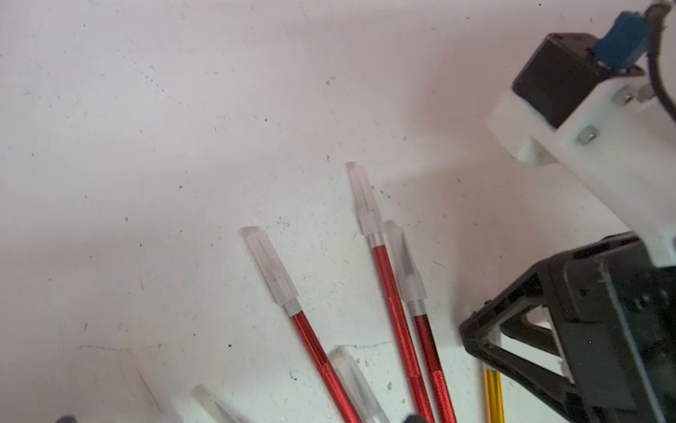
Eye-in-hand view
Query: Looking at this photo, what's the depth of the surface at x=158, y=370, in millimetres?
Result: about 200 mm
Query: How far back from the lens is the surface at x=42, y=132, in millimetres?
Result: about 215 mm
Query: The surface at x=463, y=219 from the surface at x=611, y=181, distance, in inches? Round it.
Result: about 4 in
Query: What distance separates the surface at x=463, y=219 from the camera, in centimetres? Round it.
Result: about 29 cm
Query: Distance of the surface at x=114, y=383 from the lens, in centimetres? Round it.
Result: about 19 cm
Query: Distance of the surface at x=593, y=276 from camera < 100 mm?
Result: no
